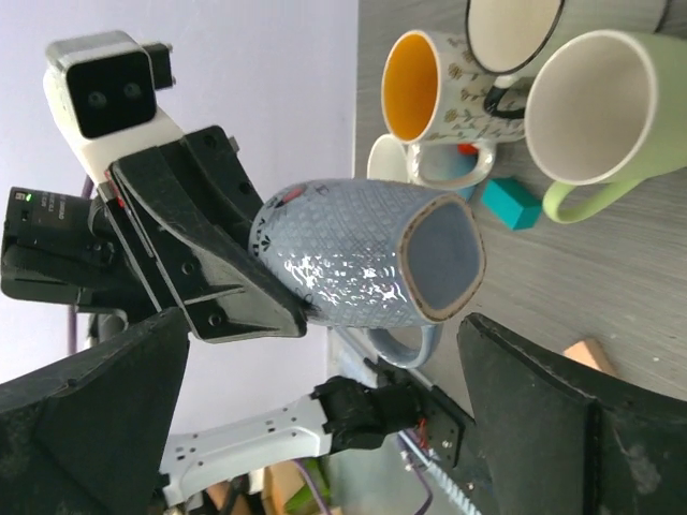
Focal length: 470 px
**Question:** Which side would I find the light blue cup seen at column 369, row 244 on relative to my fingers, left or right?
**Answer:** right

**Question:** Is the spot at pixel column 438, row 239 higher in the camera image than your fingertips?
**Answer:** yes

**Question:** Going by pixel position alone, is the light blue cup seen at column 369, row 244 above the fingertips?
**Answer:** yes

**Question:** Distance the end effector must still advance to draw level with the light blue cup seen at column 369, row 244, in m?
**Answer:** 0.025 m

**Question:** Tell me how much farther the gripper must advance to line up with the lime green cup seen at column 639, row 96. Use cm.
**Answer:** 21.1 cm

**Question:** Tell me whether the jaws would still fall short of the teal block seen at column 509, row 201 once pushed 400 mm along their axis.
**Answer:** no

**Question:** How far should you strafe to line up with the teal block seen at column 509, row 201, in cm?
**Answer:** right by 16.3 cm

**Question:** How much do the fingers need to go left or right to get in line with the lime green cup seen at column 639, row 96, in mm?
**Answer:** right by 218 mm

